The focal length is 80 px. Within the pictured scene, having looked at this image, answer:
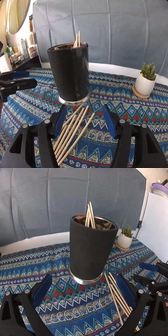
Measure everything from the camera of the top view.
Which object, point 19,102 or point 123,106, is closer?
point 123,106

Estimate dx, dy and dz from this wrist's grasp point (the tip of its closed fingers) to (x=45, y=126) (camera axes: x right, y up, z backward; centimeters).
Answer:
(-3.7, -0.1, 6.6)

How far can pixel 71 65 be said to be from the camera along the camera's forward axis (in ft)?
0.551

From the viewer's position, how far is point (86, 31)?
373mm

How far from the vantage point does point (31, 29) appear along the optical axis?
17.30 inches

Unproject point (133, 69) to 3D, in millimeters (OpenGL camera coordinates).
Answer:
(293, 89, -398)

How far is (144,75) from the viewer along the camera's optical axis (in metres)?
0.217

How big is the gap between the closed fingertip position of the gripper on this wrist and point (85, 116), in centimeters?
8.7

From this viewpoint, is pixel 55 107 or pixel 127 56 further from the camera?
pixel 127 56

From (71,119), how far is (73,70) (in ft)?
0.408

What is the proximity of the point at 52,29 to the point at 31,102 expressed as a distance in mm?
472

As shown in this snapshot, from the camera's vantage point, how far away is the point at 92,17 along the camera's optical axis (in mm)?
311

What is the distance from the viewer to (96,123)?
0.586ft

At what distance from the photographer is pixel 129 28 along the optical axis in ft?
0.913

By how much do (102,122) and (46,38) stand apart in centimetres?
62.0

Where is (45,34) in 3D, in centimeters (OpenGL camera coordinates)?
(-28.4, 36.8, -45.9)

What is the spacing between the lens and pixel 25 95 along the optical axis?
0.277m

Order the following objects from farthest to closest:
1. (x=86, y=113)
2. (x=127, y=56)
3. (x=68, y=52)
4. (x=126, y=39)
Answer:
(x=127, y=56) → (x=126, y=39) → (x=86, y=113) → (x=68, y=52)

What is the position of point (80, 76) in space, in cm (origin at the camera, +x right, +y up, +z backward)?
(-0.8, 1.8, -19.6)

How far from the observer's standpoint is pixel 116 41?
13.70 inches

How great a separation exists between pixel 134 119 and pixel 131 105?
5.4 centimetres

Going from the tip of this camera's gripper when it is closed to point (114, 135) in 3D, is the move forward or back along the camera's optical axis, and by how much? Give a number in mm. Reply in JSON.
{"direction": "back", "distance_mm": 70}

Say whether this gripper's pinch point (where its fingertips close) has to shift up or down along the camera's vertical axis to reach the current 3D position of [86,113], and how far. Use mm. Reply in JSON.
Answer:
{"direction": "down", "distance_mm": 40}

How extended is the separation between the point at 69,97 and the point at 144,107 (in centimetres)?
24.1

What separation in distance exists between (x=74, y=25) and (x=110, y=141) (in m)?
0.534

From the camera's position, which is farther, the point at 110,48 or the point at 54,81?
the point at 110,48

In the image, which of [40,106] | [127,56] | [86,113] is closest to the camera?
[86,113]
